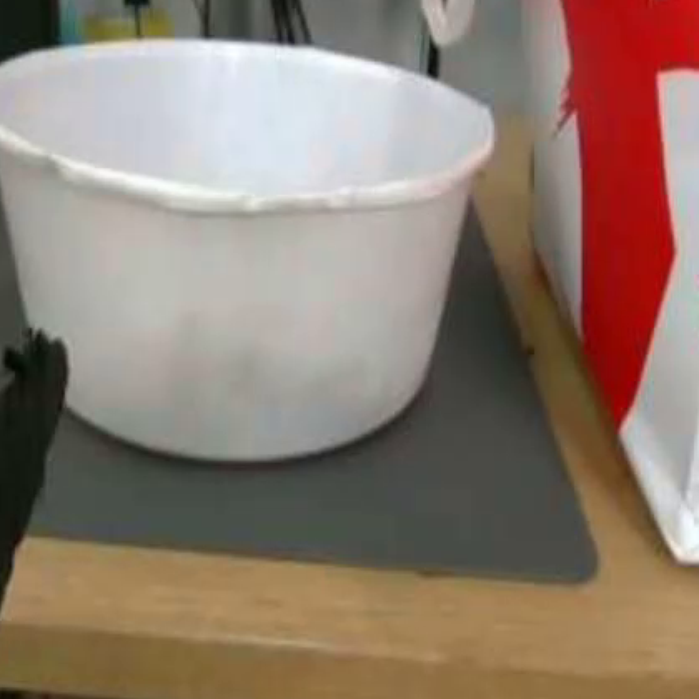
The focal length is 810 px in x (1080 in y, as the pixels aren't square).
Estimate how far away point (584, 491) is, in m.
0.329
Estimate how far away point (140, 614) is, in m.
0.259
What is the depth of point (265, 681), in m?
0.256
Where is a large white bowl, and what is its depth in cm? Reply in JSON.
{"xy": [303, 282], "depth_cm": 27.5}
